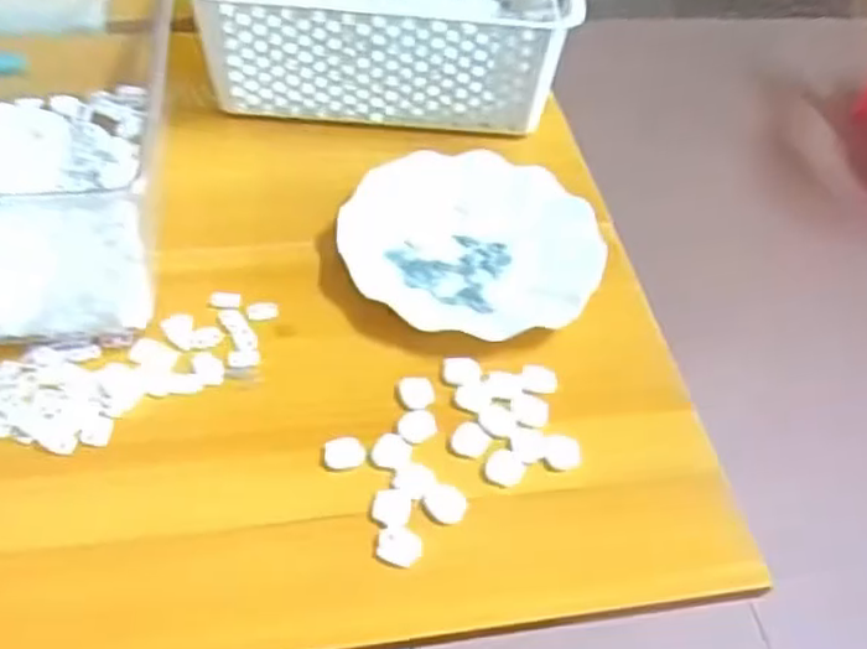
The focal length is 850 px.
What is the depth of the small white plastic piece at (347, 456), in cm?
50.0
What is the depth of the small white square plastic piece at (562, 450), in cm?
51.2
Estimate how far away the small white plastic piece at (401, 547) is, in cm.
46.6
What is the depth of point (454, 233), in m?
0.604
